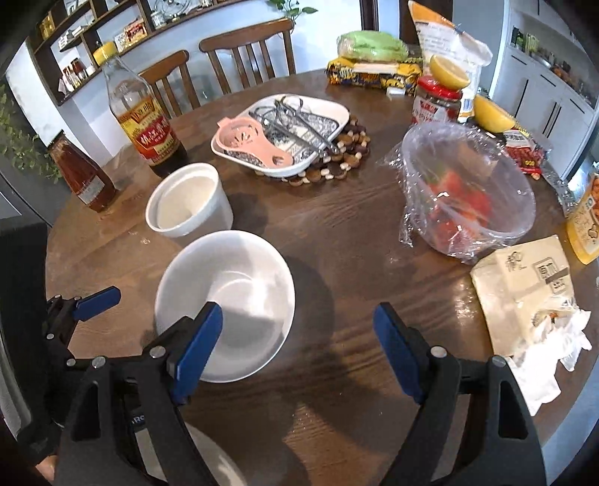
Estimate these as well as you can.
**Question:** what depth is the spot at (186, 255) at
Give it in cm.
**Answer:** 17.6

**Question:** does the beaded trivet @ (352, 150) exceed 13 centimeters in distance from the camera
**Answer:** Yep

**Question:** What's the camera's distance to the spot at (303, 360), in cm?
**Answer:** 16.9

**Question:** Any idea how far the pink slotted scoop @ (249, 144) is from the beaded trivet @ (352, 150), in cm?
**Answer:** 12.3

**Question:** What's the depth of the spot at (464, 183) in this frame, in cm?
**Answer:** 15.9

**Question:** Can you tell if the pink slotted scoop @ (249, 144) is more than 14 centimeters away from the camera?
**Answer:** Yep

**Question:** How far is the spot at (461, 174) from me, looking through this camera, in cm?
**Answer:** 16.5

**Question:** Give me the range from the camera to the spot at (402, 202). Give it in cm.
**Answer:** 22.9

